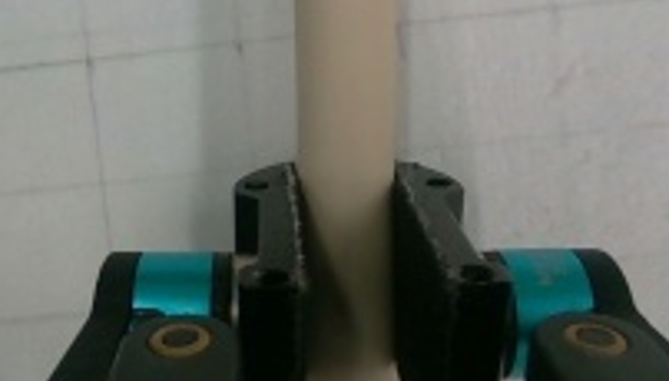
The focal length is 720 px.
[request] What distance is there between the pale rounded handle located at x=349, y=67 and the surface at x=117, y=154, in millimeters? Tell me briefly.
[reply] Straight line: 43 mm.
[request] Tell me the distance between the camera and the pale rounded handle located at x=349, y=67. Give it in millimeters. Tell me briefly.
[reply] Roughly 90 mm.
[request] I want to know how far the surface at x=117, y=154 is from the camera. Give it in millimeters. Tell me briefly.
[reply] Maybe 111 mm.
